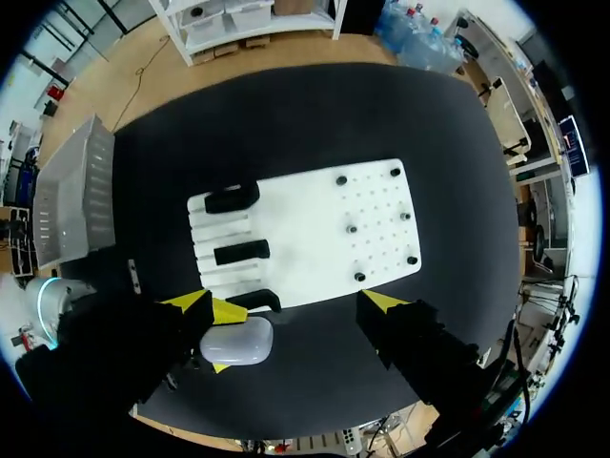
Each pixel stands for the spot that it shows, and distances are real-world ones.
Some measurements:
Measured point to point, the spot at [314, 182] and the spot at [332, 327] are 19.1 cm apart.
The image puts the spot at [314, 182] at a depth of 24.1 cm.
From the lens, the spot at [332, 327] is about 24.0 cm away.
